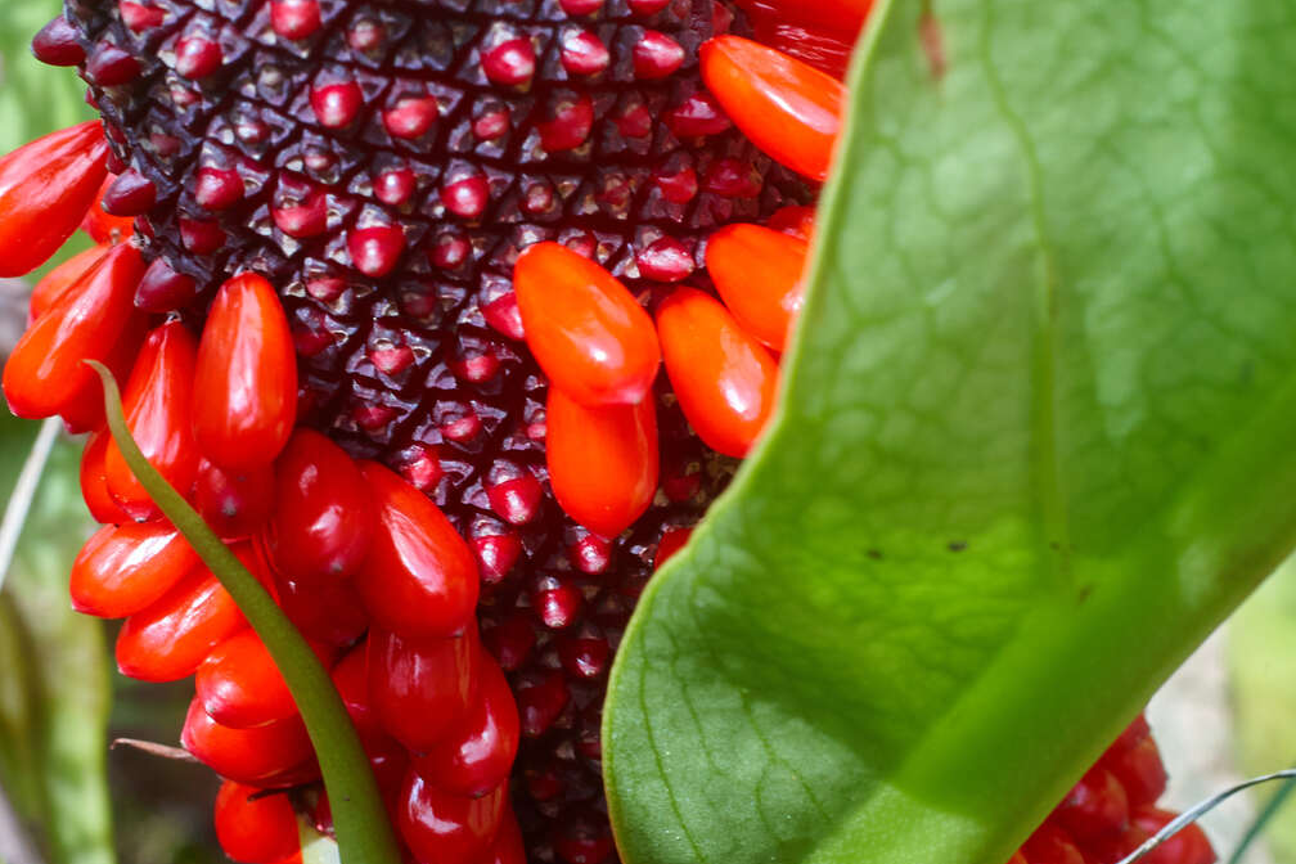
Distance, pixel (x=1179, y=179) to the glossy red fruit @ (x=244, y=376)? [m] 0.06 meters.
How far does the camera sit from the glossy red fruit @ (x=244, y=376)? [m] 0.19 meters.
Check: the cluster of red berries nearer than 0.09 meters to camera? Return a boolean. False
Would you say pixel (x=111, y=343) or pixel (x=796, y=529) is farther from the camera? Pixel (x=111, y=343).
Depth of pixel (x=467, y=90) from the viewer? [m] 0.19 meters.
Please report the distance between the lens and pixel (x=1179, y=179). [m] 0.16 meters.
